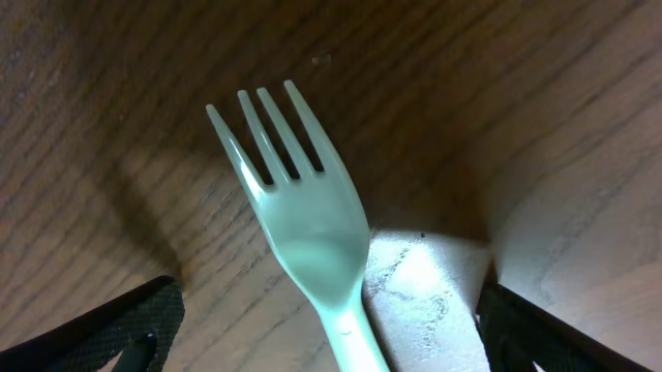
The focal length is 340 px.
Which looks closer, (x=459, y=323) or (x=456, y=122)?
(x=456, y=122)

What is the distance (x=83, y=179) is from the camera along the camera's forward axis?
86 mm

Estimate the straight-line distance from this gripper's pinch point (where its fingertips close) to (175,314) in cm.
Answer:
4.3

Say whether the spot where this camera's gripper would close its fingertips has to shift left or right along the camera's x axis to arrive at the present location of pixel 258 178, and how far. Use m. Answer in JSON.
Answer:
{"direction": "left", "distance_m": 0.017}

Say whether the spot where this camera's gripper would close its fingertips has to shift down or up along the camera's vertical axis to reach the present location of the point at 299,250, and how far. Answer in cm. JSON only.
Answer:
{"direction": "up", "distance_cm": 1.8}

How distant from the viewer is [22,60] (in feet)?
0.241

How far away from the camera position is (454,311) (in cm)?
9.6

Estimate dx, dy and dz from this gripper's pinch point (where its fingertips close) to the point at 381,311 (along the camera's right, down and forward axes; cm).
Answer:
(1.6, 0.2, 0.3)

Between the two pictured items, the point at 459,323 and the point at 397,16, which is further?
the point at 459,323

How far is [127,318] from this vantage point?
0.240ft

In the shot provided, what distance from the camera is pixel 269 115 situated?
0.246ft

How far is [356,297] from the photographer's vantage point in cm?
9.2

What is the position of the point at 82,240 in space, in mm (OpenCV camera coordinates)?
(-70, 16, 94)

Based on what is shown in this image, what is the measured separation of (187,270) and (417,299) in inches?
2.61

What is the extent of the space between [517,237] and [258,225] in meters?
0.067

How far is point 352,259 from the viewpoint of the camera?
87mm

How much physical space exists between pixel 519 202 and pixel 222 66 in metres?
0.075

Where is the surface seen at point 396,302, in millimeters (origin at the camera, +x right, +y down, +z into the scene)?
(20, 34, 96)

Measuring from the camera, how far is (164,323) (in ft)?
0.292

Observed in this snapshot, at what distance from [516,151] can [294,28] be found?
0.181 feet

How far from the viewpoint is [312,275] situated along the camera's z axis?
3.47 inches

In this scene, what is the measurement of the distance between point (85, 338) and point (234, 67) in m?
0.060

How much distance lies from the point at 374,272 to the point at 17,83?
97 mm

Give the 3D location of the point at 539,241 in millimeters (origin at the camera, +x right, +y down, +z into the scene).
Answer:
(54, 14, 84)
